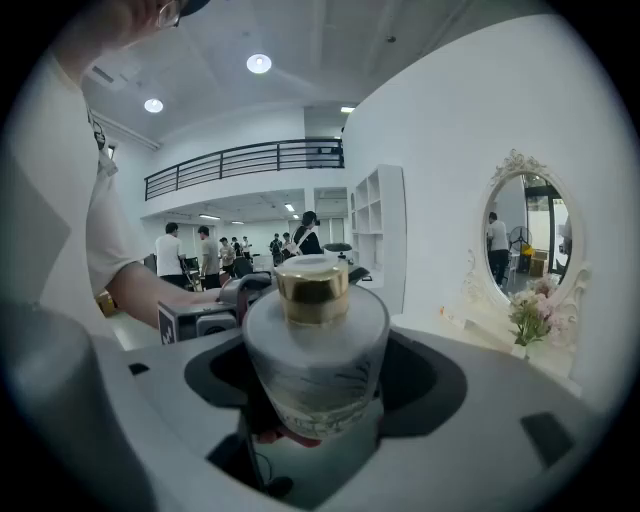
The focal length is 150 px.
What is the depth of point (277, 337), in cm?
7.3
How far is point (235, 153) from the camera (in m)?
3.056
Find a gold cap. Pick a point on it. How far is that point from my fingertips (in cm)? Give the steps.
Where the fingertips would meet: at (311, 324), depth ≈ 10.7 cm
Gold cap: at (314, 281), depth ≈ 6.9 cm
Forward = object depth − fingertip depth = 6.9 − 10.7 = -3.8 cm
Right of the fingertips ≈ 0.4 cm
Down from the fingertips ≈ -4.0 cm
Distance = √(forward² + right² + down²) = √((-3.8)² + 0.4² + (-4.0)²) = 5.5 cm
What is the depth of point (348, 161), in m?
2.889
